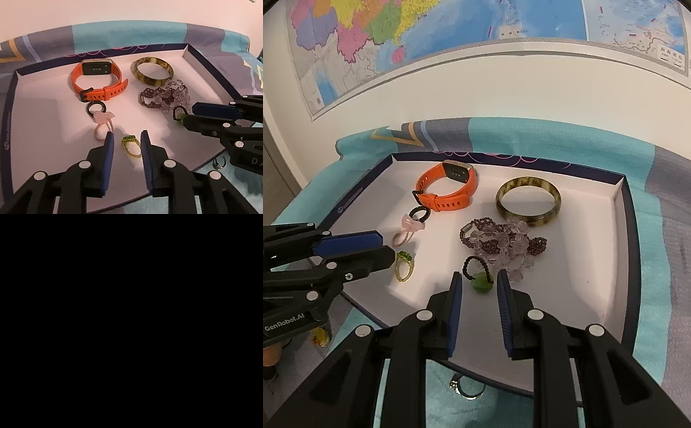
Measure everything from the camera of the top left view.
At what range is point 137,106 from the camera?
0.183m

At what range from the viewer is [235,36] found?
384mm

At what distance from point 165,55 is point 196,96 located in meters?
0.094

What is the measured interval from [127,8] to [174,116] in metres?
0.218

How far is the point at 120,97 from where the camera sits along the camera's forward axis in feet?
0.618

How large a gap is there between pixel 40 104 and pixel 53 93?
0.076 feet

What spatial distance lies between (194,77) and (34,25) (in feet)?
0.971

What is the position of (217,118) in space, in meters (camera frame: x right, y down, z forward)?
(0.082, 0.012, 0.126)

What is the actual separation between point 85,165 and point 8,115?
12.0 centimetres

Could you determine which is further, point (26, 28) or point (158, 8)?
point (158, 8)

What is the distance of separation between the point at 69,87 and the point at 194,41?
1.042ft

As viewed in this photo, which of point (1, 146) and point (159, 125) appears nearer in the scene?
point (1, 146)

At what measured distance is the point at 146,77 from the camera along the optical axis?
8.03 inches

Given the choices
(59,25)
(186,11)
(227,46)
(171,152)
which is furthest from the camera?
(227,46)

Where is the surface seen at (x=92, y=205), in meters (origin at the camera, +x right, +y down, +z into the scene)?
(-0.033, 0.086, 0.108)

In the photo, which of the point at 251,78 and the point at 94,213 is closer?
the point at 94,213

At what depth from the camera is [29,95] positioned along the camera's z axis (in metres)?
0.167

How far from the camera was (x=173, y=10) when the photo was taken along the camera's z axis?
27.6cm

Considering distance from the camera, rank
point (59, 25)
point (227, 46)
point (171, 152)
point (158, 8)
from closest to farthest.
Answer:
point (171, 152)
point (59, 25)
point (158, 8)
point (227, 46)

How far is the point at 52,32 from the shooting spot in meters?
0.211

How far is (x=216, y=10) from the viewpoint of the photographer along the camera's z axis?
1.000 ft

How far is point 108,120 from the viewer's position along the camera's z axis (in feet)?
0.519

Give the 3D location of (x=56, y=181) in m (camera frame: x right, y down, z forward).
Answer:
(-0.041, 0.042, 0.069)
